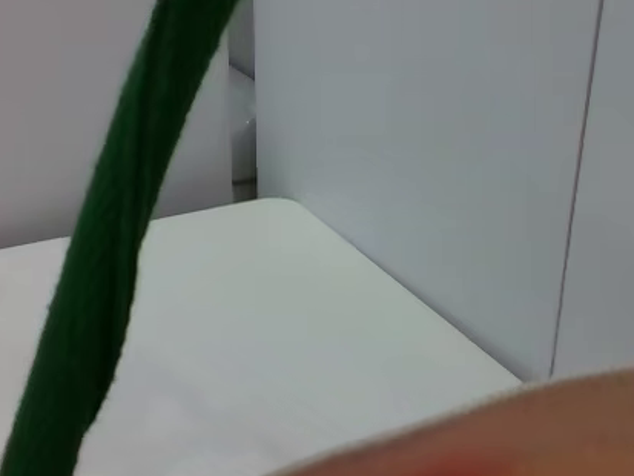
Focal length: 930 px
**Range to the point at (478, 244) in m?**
0.567 m

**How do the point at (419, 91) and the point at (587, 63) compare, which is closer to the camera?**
the point at (587, 63)

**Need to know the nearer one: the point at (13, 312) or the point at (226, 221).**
the point at (13, 312)

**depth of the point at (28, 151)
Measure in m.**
0.725 m

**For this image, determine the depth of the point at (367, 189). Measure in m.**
0.678 m

